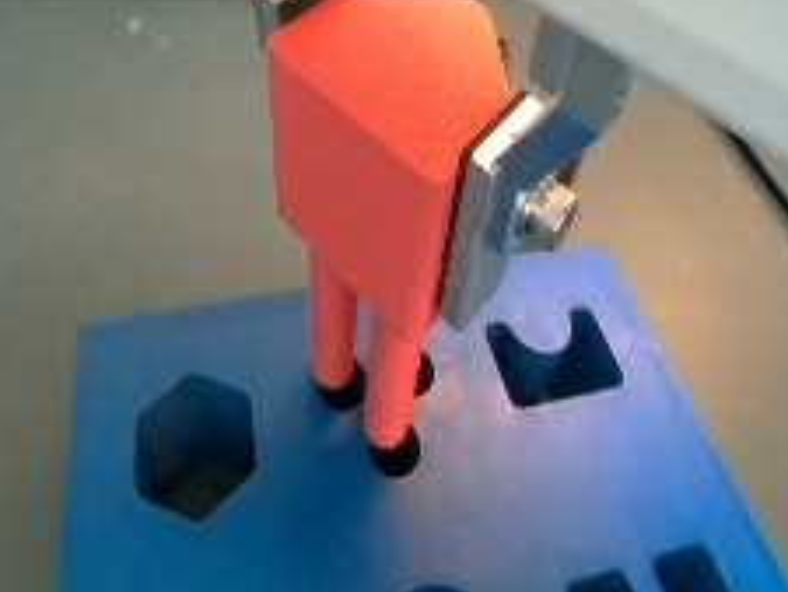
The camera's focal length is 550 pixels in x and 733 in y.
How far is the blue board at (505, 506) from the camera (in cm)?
18.6
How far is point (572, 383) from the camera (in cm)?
24.5
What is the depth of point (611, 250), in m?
0.32
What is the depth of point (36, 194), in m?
0.30
